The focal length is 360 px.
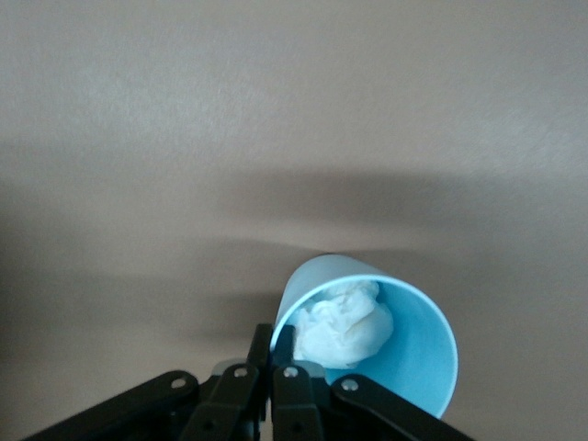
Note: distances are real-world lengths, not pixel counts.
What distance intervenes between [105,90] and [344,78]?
13.4 centimetres

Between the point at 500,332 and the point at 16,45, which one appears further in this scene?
the point at 500,332

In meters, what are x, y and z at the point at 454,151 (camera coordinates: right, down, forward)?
(0.092, -0.043, 0.207)

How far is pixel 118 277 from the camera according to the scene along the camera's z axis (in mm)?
219

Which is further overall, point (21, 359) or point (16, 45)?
point (21, 359)

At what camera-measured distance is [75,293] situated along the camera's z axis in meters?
0.220

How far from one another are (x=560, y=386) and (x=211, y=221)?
0.257m

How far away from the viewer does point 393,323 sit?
19.6 centimetres

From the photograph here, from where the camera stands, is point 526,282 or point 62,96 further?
point 526,282

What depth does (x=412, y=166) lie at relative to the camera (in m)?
0.209

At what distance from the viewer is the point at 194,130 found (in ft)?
0.664

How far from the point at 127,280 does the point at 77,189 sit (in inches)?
2.41

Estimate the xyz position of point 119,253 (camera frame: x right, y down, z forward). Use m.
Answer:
(-0.108, 0.017, 0.215)

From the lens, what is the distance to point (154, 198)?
8.25 inches

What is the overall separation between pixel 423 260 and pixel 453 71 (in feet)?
0.364

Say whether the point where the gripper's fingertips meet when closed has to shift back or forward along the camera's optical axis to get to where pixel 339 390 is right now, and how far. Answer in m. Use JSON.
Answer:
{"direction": "back", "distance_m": 0.056}

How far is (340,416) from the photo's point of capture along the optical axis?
0.353 ft

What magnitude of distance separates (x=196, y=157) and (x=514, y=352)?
239mm

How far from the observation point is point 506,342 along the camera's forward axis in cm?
23.2

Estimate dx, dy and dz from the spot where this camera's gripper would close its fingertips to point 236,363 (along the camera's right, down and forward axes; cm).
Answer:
(-1.1, -1.4, -4.0)

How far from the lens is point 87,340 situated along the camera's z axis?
22.6cm

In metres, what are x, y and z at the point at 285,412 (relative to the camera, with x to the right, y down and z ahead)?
(-0.003, 0.048, 0.091)

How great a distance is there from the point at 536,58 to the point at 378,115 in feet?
0.304

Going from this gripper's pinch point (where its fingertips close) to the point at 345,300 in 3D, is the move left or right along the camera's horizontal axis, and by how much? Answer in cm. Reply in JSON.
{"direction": "right", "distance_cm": 3.6}

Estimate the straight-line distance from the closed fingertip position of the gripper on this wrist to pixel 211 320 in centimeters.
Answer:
7.5
